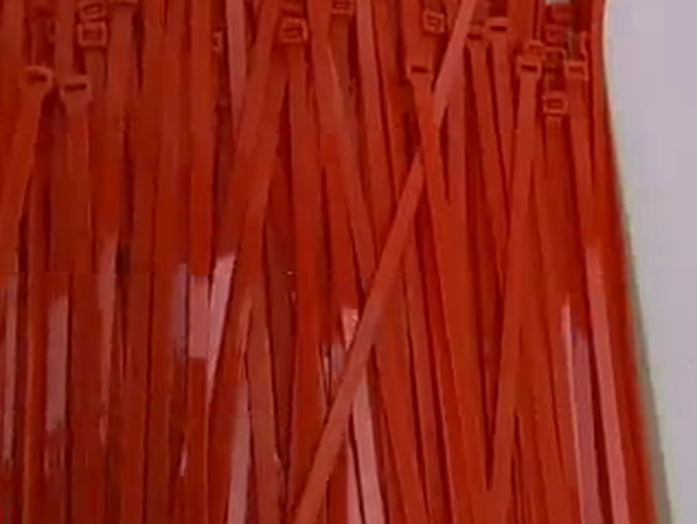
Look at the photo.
In this image, the depth of point (215, 511) is roughly 24.5 cm.
From where the picture was taken, point (80, 246) is about 25.1 cm away.
Point (169, 354) appears at a camera distance of 24.9 cm.
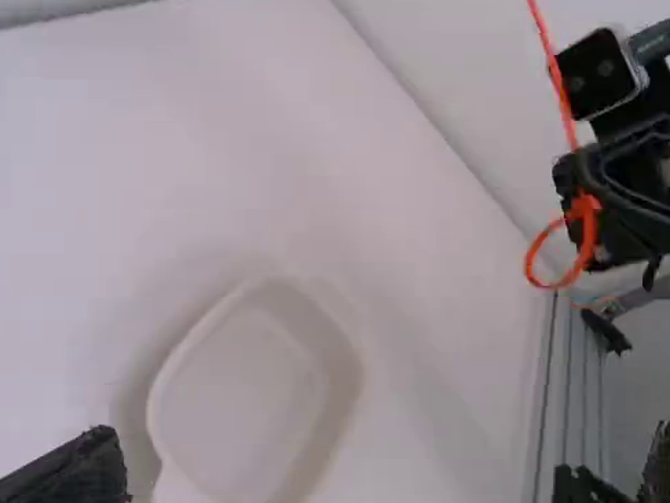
In this image, the depth of point (138, 498) is roughly 34.0 cm.
From where the picture was taken, point (279, 21) is about 75.9 cm away.
Point (340, 216) appears at a camera distance of 62.4 cm.
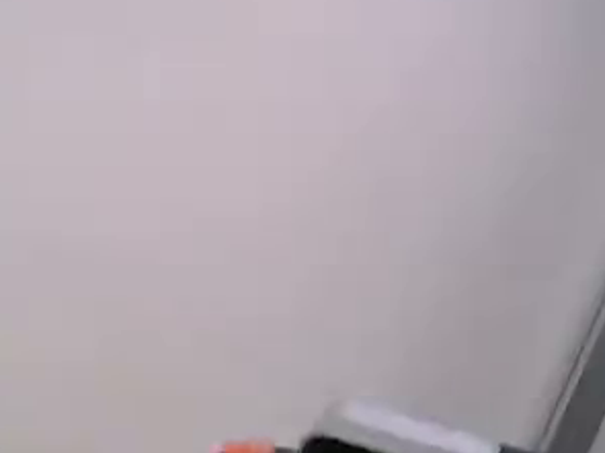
In this image, the depth of point (101, 449) is roughly 90.7 cm.
From where the picture was taken, point (411, 396) is about 91.3 cm away.
Point (142, 87) appears at a camera distance of 86.6 cm.
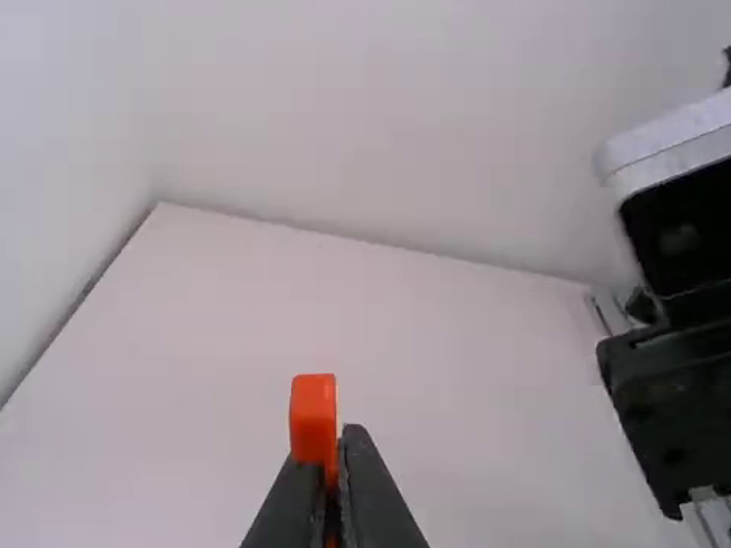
In this image, the depth of point (519, 457) is roughly 64.7 cm.
From where the picture was taken, point (485, 435) is about 66.3 cm away.
Point (705, 293) appears at a camera distance of 15.5 cm.
